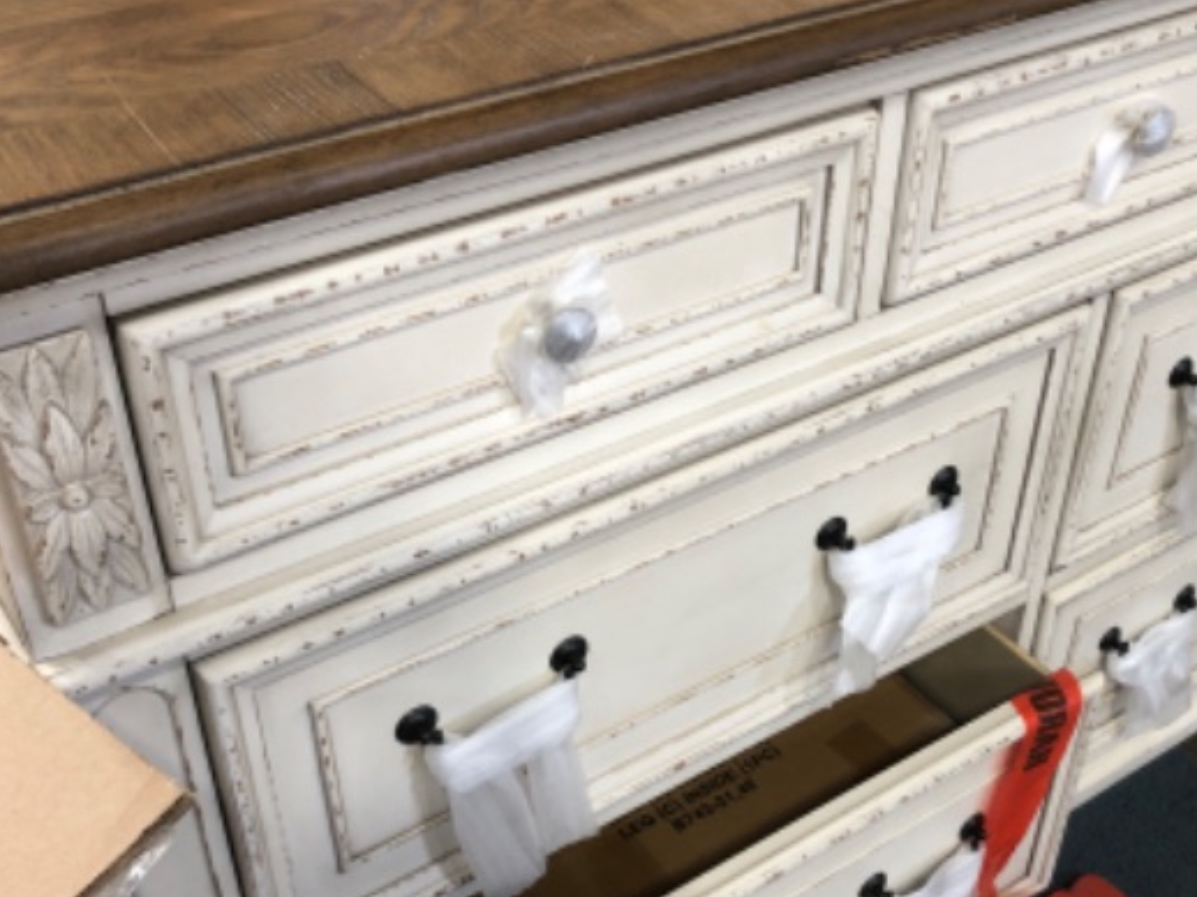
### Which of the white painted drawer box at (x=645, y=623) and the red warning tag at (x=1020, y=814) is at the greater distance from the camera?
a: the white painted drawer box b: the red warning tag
b

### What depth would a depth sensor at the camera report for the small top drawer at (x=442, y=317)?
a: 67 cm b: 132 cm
b

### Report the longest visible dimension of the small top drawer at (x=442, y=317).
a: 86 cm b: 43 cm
b

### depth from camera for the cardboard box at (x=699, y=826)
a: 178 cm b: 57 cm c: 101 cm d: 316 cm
a

